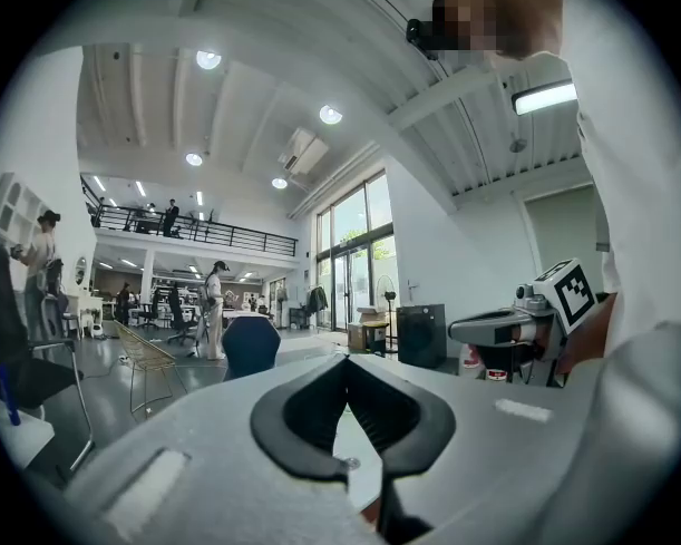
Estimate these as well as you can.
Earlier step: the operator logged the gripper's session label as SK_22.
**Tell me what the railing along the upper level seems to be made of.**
The railing seems to be made of dark metal.

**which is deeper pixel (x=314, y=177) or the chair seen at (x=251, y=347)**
pixel (x=314, y=177)

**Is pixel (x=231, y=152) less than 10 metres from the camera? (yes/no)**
Yes.

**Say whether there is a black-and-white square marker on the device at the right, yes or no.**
Yes, there is a black-and-white square marker on the device at the right.

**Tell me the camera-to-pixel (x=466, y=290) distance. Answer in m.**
2.24

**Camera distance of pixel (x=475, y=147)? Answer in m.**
1.36

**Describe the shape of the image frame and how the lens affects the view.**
The view is a wide fisheye image with curved distortion and dark, rounded corners.

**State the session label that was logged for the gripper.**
SK_22

